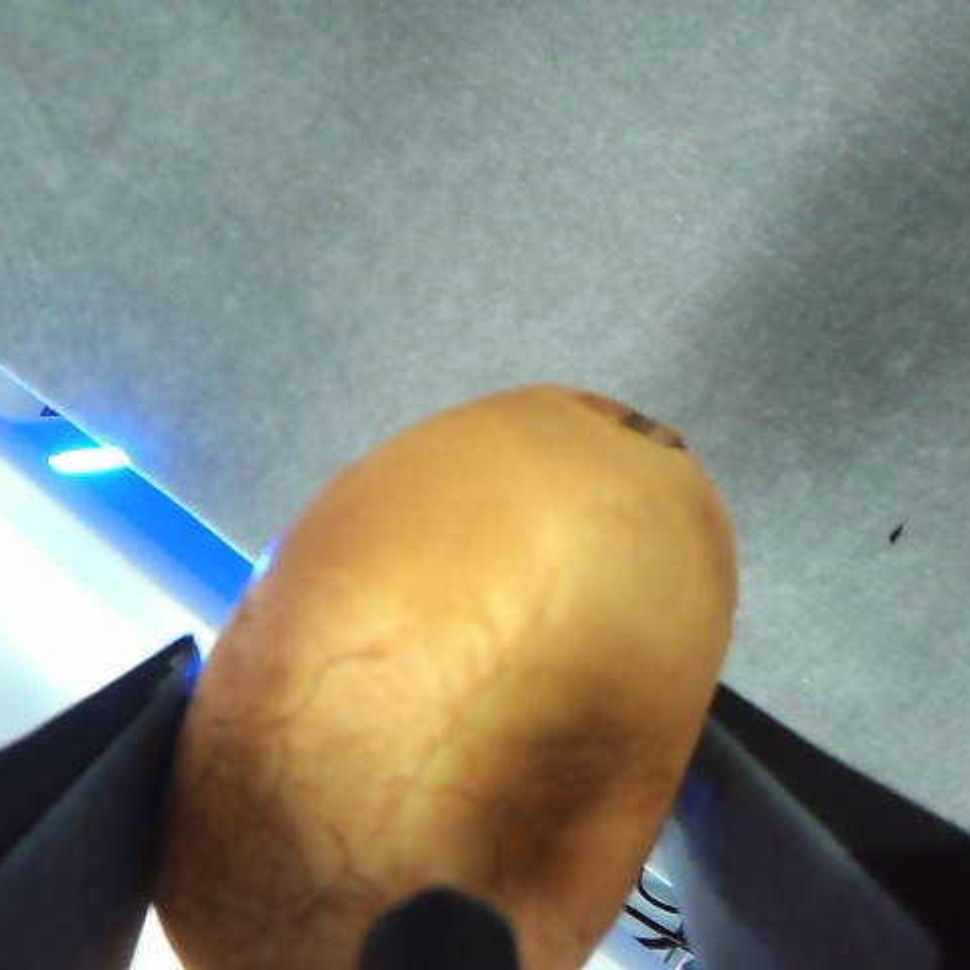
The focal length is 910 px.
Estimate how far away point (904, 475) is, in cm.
26.4
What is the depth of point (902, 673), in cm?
27.4
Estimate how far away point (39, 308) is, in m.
0.288
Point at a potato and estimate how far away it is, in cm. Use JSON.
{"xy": [459, 688], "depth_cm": 8.2}
